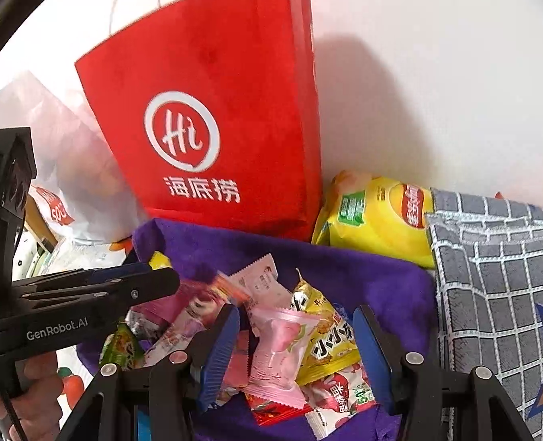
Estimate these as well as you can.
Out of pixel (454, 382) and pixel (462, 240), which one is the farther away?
pixel (462, 240)
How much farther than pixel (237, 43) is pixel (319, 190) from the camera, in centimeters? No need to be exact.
~14 centimetres
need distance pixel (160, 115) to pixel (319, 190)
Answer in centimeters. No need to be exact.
~18 centimetres
